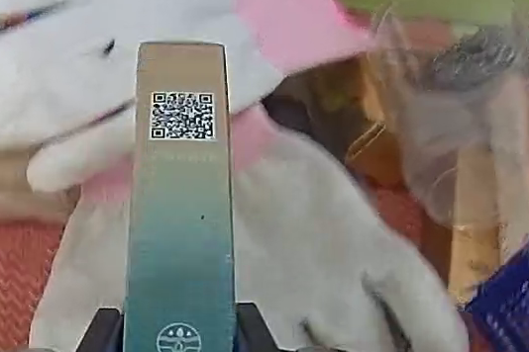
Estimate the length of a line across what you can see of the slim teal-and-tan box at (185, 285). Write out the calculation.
True size ~ 2.1 cm
Edges: (126, 285), (235, 285)
Apparent size = 235 - 126 = 109 px
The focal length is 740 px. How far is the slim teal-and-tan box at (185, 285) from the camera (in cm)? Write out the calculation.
Depth = focal length * true size / apparent size = 740 * 2.1 / 109 = 14.3 cm
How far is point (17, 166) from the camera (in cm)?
25.9
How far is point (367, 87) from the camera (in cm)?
28.8
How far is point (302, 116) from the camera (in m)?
0.281
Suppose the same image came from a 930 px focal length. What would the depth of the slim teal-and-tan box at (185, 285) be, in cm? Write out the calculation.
Depth = focal length * true size / apparent size = 930 * 2.1 / 109 = 17.9 cm
